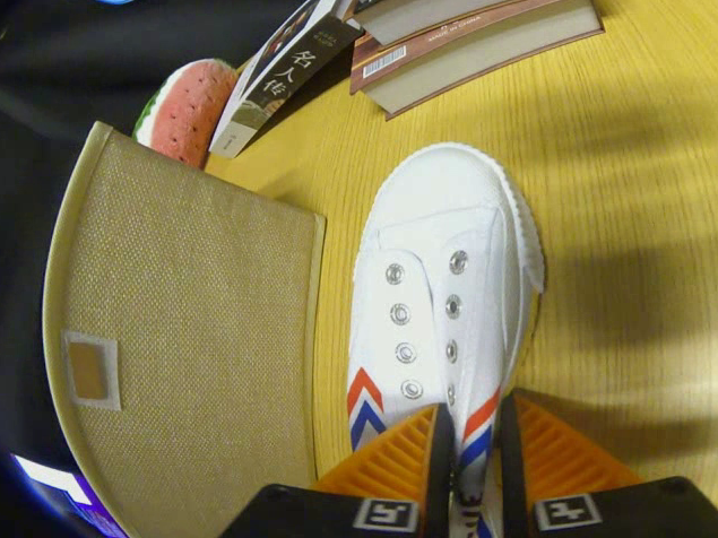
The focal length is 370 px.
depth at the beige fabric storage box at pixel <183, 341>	18.1 cm
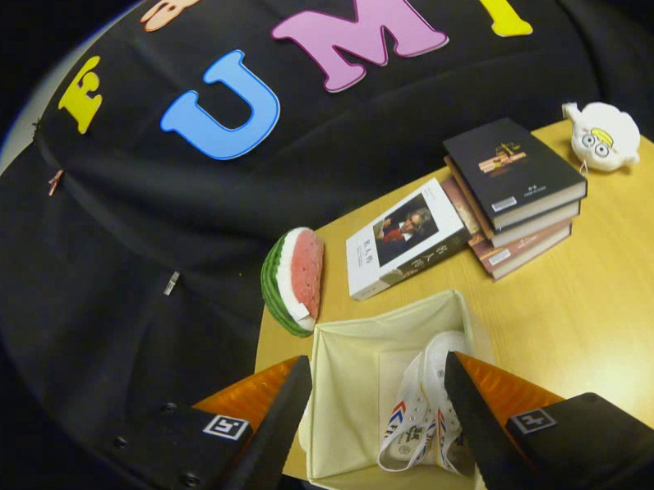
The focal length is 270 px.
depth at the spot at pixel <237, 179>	77.6 cm
